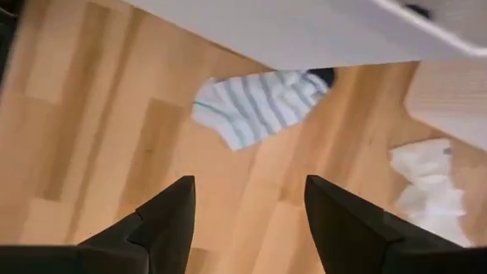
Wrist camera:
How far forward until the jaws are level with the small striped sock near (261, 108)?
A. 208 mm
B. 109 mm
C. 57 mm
A.
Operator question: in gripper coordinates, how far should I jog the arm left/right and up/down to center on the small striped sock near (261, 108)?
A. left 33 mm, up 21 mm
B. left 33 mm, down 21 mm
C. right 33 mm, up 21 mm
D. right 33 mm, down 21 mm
D.
